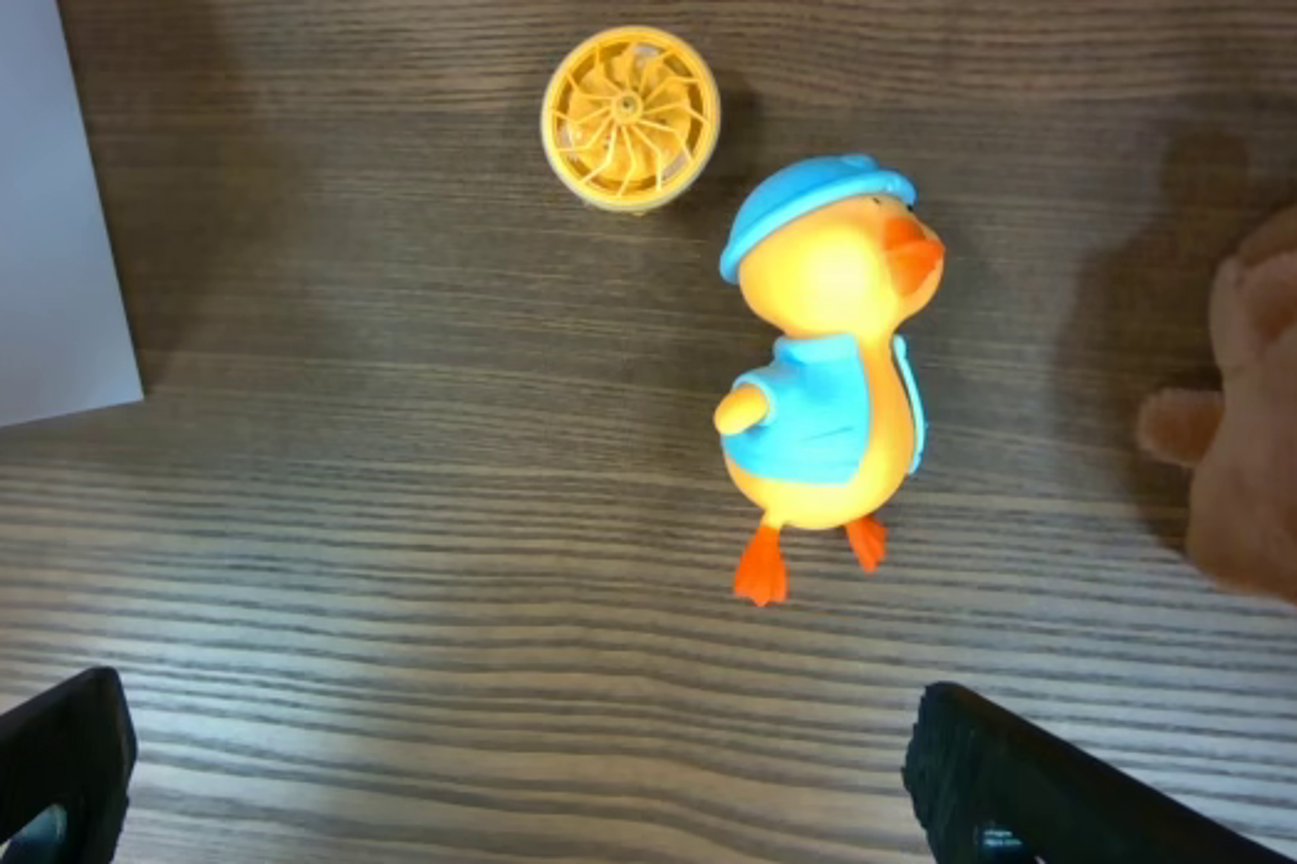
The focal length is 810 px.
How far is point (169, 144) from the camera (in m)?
0.28
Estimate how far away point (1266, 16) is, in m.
0.23
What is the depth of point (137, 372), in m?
0.29
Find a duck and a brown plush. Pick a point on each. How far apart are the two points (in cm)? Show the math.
Duck: pixel (830, 261), depth ~ 20.6 cm
Brown plush: pixel (1248, 432), depth ~ 20.7 cm
Gap in the image plane ~ 11.9 cm
Depth gap = 20.7 - 20.6 = 0.1 cm
Distance = sqrt(gap in the image plane**2 + depth gap**2) = sqrt(11.9**2 + 0.1**2) = 11.9 cm
